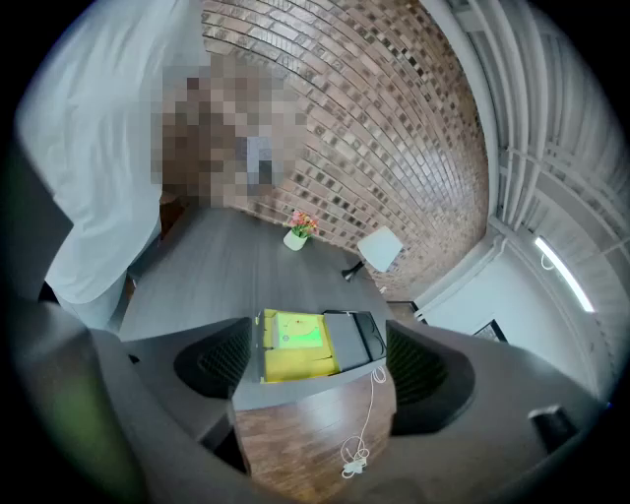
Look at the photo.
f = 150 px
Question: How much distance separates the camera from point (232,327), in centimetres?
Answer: Around 6.8 cm.

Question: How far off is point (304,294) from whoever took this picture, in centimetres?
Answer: 57.8 cm.

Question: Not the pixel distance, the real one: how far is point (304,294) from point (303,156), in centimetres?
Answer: Somewhere around 62.1 cm.

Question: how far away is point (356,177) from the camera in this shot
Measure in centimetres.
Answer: Roughly 76.2 cm from the viewpoint.

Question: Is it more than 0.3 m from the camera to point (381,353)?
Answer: Yes.

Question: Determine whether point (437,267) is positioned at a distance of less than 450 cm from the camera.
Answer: Yes.

